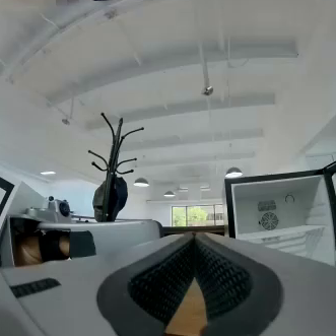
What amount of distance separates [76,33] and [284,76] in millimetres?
4141

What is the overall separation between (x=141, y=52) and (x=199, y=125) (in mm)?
2453

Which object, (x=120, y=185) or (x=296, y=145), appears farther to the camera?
(x=296, y=145)

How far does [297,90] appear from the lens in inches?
86.04

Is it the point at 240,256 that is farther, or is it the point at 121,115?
the point at 121,115

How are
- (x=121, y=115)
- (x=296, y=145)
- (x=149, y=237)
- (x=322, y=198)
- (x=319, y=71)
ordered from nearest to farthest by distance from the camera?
(x=149, y=237) → (x=322, y=198) → (x=319, y=71) → (x=296, y=145) → (x=121, y=115)

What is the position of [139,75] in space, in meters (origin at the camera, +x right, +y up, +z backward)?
(-0.601, 1.782, -2.714)

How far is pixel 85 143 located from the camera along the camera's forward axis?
4972 millimetres

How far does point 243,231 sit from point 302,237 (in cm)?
30.9

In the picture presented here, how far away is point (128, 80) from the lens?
9.738 ft

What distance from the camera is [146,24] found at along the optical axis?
6.193 feet

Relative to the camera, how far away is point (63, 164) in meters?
5.827

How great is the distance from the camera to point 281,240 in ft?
1.963

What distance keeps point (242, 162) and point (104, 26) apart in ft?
18.807

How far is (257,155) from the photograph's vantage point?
16.653 feet

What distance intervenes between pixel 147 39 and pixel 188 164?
4271 millimetres

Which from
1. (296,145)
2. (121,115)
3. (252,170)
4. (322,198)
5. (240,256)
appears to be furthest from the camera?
(252,170)

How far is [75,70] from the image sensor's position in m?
2.744

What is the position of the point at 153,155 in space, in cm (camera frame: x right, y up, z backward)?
(-53.2, 48.4, -570.8)

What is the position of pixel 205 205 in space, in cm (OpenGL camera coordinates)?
(135.0, -139.7, -546.4)

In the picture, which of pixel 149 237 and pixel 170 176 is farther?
pixel 170 176

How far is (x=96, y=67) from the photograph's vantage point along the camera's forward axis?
2701 millimetres

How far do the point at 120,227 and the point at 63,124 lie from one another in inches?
204.72
